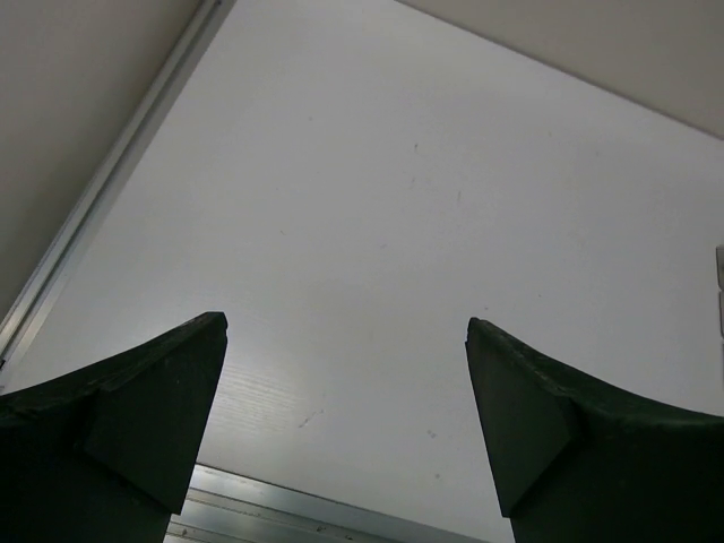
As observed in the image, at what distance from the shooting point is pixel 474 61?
2.229 feet

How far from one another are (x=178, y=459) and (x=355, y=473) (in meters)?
0.343

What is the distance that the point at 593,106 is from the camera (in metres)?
0.705

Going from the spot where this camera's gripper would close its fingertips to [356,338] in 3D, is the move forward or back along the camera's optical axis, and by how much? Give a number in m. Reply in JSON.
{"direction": "forward", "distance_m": 0.322}

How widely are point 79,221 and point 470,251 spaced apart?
0.438 m

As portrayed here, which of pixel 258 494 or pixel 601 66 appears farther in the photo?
pixel 601 66

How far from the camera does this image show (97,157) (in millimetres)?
515

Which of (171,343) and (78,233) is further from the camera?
(78,233)

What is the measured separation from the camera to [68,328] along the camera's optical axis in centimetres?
41.1

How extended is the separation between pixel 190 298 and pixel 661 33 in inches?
29.03

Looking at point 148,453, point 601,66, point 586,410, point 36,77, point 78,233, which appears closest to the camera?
point 586,410

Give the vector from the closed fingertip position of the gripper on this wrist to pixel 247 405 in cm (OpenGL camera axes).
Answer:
(-10.3, -10.7, -27.3)

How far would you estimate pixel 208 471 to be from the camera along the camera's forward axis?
39.6 centimetres

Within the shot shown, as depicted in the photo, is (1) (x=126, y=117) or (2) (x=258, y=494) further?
(1) (x=126, y=117)

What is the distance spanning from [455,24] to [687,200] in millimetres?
453

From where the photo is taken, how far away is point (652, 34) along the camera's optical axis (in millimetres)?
642

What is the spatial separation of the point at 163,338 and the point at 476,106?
2.055ft

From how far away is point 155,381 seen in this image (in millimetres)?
100

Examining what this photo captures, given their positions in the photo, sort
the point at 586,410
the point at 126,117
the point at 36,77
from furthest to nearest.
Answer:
the point at 126,117
the point at 36,77
the point at 586,410

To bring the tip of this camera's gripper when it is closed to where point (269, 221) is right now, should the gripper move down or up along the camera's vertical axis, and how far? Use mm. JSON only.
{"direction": "up", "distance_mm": 78}

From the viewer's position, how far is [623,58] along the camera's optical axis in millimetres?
684

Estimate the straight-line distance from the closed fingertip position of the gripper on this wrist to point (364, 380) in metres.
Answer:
0.321

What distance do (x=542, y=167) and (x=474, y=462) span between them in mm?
410

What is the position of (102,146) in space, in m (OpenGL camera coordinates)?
(-0.306, 0.153, -0.520)

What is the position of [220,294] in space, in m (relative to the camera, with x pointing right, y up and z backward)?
(-0.145, -0.019, -0.455)

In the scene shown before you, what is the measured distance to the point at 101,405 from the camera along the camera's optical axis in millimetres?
80

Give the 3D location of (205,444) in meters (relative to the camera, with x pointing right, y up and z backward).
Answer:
(-0.143, -0.154, -0.403)
